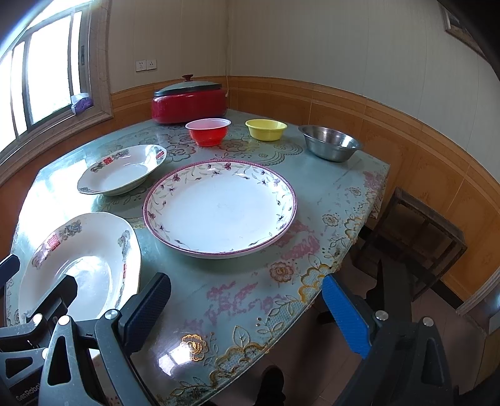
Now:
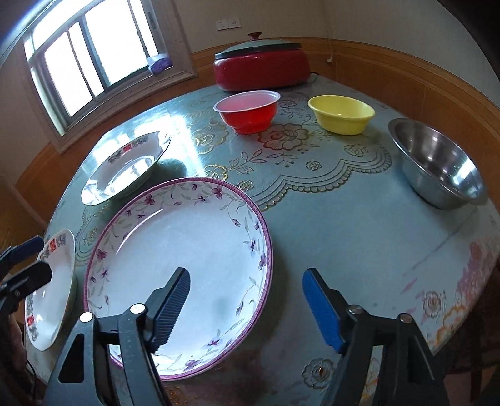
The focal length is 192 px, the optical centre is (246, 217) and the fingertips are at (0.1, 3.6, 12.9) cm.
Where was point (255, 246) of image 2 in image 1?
[266, 181]
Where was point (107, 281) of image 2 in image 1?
[167, 232]
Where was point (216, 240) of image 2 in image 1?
[238, 189]
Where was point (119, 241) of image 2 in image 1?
[160, 207]
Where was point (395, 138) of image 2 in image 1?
[305, 133]
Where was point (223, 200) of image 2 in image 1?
[233, 170]
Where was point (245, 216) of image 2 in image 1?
[251, 173]
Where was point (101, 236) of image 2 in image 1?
[145, 203]
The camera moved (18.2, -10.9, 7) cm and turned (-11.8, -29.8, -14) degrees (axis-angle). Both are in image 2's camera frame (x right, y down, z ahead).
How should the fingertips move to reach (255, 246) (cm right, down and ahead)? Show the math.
Same point in image 1: (266, 181)
Lens distortion: small
Corrected for the turn = (266, 181) rotated by (11.8, 29.8, 14) degrees = (408, 145)
Parallax in x = 408 − 255 = 153 px
Pixels from centre = 408 − 246 = 162 px
Depth = (focal length × move right − pixels from centre × move ahead) / parallax = (192 × 18.2 − 162 × 7) / 153 = (3494.4 − 1134) / 153 = 2360.4 / 153 = 15.4 cm
Right of the camera = (x − centre x) × depth / focal length = (255 − 246) × 15.4 / 192 = 0.7 cm
Down from the camera = (y − centre y) × depth / focal length = (246 − 217) × 15.4 / 192 = 2.3 cm
From the fingertips = (right, down, depth) − fingertips = (0.7, 2.3, 15.4) − (0.1, 3.6, 12.9) = (0.6, -1.3, 2.5) cm
Between the fingers? no
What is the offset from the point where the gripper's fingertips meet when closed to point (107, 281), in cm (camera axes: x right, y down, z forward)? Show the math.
Same point in image 1: (167, 232)
Lens distortion: too large to triangulate
Depth by eye ≈ 16.4 cm
Right of the camera ≈ -15.5 cm
Down from the camera ≈ 7.1 cm
From the fingertips = (right, down, depth) − fingertips = (-15.5, 7.1, 16.4) − (0.1, 3.6, 12.9) = (-15.6, 3.5, 3.5) cm
Between the fingers? no
